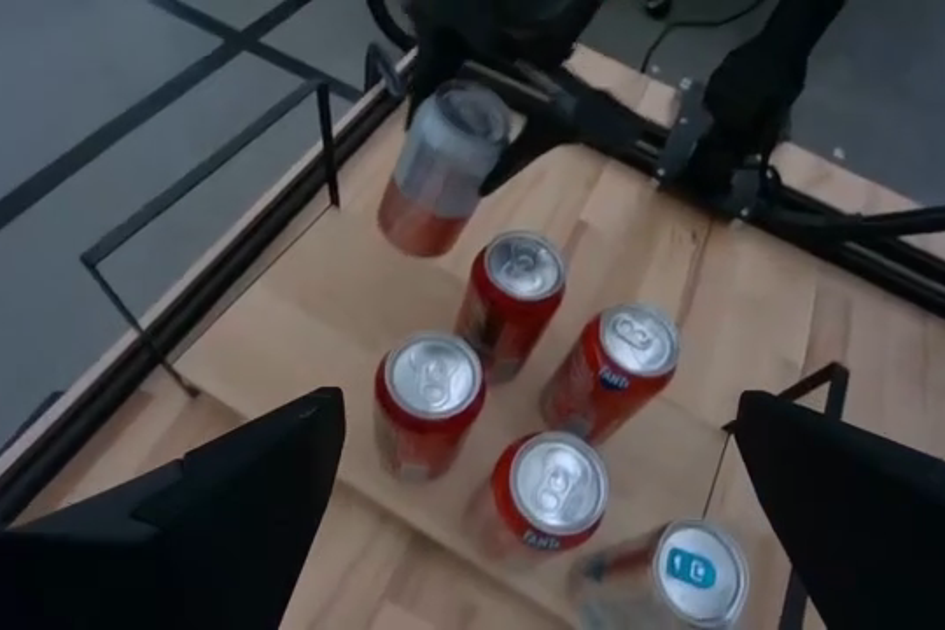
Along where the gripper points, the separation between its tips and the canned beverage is 27.7 centimeters.
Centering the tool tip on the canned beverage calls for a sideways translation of 4.7 centimeters left.
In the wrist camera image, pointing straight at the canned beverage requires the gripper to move up.
